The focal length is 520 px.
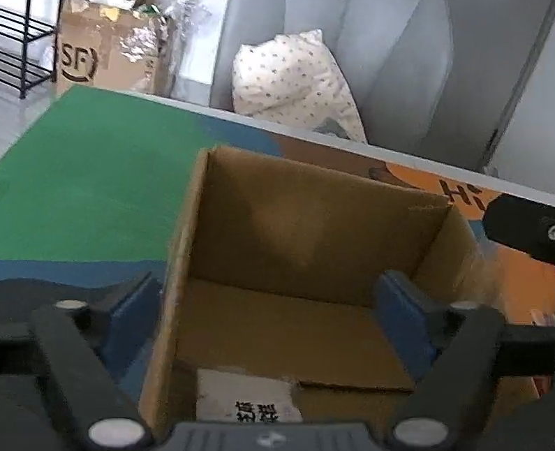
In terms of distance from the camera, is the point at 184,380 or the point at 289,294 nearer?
the point at 184,380

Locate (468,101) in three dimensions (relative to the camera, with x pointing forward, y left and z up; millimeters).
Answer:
(2001, -793, 495)

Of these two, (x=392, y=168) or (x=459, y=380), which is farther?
(x=392, y=168)

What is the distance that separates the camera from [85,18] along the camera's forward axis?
5.195 ft

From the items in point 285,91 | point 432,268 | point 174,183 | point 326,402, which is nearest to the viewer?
point 326,402

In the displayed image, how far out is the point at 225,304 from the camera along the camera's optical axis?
1.051 ft

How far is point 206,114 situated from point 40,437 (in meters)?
0.489

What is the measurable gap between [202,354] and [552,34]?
200.7 centimetres

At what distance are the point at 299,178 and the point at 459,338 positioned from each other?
0.206m

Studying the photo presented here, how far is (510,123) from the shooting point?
199.0 centimetres

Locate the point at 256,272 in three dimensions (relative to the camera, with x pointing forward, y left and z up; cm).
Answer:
(32.7, 1.3, -3.0)

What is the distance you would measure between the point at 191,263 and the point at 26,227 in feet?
0.397

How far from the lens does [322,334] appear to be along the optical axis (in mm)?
322

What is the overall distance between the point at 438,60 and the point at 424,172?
51.2 centimetres

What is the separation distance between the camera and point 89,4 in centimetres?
156.0

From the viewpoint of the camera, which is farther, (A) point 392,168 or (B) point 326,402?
(A) point 392,168

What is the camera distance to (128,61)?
1674 mm

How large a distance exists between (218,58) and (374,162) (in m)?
0.535

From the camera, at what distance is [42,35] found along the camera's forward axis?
1704mm

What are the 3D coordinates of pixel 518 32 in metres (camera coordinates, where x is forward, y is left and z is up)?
(1.799, -0.963, 0.737)

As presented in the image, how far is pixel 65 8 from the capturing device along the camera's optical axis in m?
1.570

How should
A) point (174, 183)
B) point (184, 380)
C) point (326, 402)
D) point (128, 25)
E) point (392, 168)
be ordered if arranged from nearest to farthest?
1. point (184, 380)
2. point (326, 402)
3. point (174, 183)
4. point (392, 168)
5. point (128, 25)

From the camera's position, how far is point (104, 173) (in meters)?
0.401
